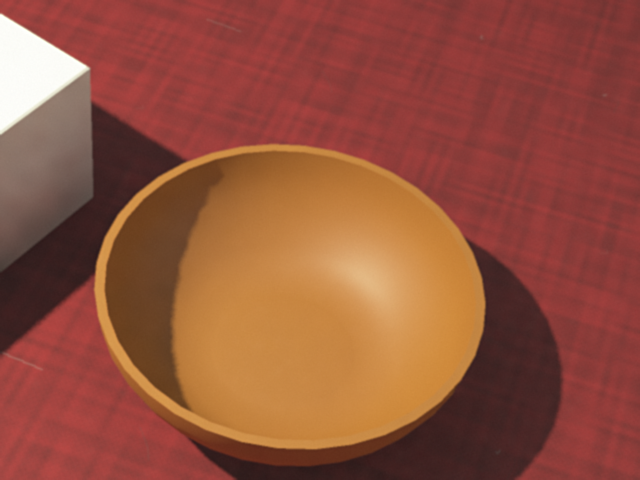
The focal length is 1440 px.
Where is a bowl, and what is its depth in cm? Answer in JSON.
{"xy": [288, 303], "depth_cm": 50.1}
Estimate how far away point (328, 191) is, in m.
0.508
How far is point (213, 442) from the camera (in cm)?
42.6
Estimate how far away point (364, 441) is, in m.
0.425
